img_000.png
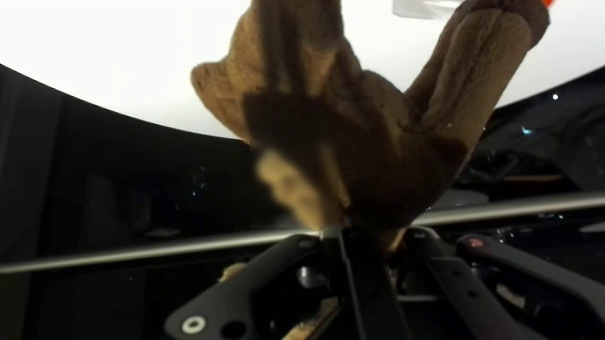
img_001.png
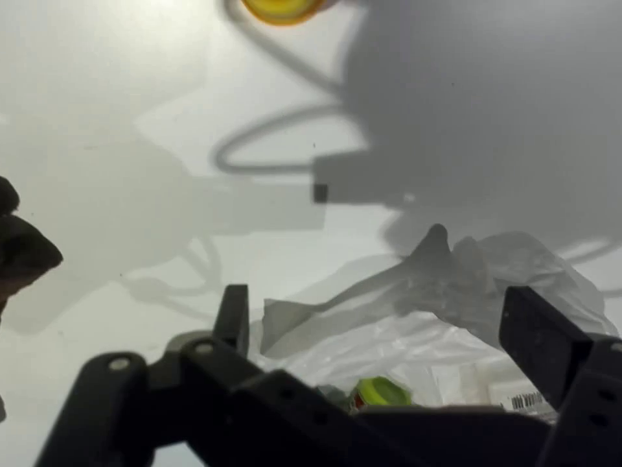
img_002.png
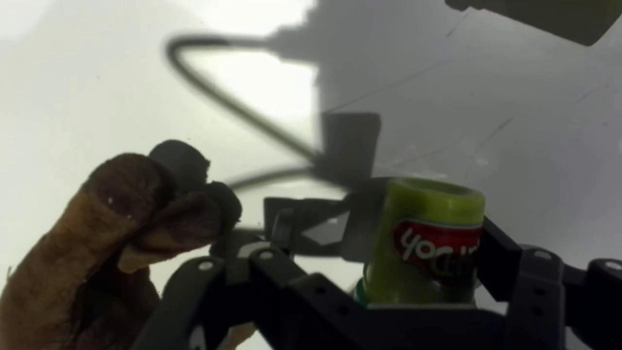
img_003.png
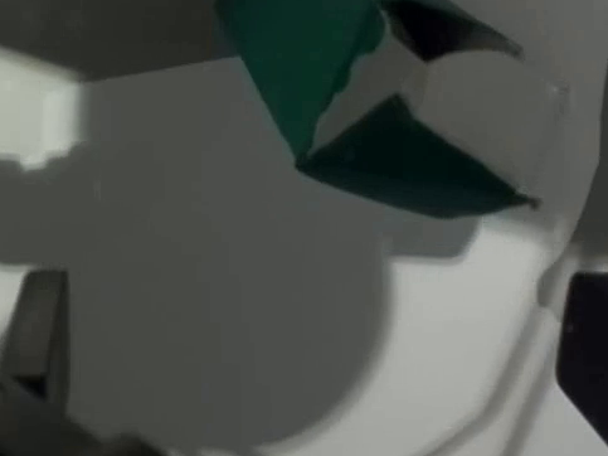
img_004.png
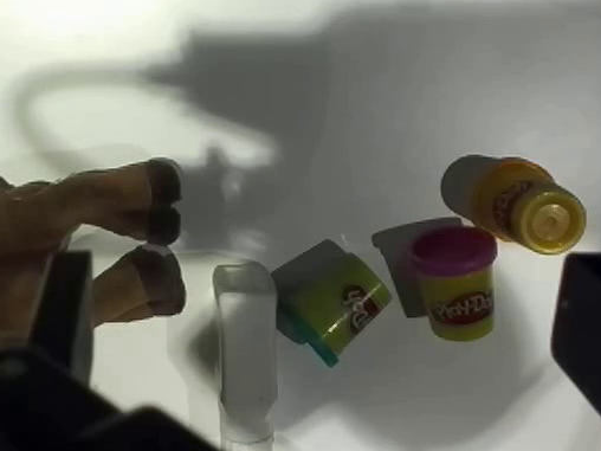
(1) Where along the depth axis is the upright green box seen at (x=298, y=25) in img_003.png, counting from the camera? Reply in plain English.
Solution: The camera's distance to the upright green box seen at (x=298, y=25) in img_003.png comes out to 0.195 meters.
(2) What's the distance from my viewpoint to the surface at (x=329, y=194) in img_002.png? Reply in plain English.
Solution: The surface at (x=329, y=194) in img_002.png sits 0.168 meters from the camera.
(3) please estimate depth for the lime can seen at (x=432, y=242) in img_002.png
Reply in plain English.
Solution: Relative to the camera, the lime can seen at (x=432, y=242) in img_002.png sits at a depth of 0.127 meters.
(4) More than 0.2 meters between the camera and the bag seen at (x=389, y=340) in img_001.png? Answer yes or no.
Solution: Yes.
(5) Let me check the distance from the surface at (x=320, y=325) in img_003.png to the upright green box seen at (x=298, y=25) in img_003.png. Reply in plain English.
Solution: From the surface at (x=320, y=325) in img_003.png to the upright green box seen at (x=298, y=25) in img_003.png it is 0.170 meters.
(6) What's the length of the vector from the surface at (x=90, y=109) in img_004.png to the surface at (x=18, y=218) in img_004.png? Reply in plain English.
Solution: The segment joining the surface at (x=90, y=109) in img_004.png and the surface at (x=18, y=218) in img_004.png has a length of 0.081 meters.
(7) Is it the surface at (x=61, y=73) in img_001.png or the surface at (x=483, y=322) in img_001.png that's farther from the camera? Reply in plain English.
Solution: Of the surface at (x=61, y=73) in img_001.png and the surface at (x=483, y=322) in img_001.png, the one farther from the camera is the surface at (x=483, y=322) in img_001.png.
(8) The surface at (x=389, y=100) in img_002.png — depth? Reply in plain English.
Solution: The camera sees the surface at (x=389, y=100) in img_002.png at a depth of 0.152 meters.
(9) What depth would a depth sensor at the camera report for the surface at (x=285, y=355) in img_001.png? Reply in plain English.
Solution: By my estimate, the surface at (x=285, y=355) in img_001.png is 0.296 meters from the camera.
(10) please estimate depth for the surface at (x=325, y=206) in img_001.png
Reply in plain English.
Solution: The picture puts the surface at (x=325, y=206) in img_001.png at a depth of 0.307 meters.
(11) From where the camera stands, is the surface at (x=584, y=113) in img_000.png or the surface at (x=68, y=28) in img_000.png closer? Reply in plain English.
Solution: Comparing the surface at (x=584, y=113) in img_000.png with the surface at (x=68, y=28) in img_000.png, the nearer to the camera is the surface at (x=68, y=28) in img_000.png.
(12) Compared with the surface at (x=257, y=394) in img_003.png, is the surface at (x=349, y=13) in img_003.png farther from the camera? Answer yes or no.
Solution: No.
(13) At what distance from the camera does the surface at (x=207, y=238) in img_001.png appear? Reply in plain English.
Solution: The depth of the surface at (x=207, y=238) in img_001.png is 0.315 meters.
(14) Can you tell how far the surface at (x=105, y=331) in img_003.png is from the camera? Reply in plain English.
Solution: The surface at (x=105, y=331) in img_003.png sits 0.325 meters from the camera.
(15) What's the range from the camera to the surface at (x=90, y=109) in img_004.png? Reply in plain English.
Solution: The depth at the surface at (x=90, y=109) in img_004.png is 0.505 meters.
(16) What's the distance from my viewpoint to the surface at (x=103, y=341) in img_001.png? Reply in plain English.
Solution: From the lens, the surface at (x=103, y=341) in img_001.png is about 0.355 meters away.
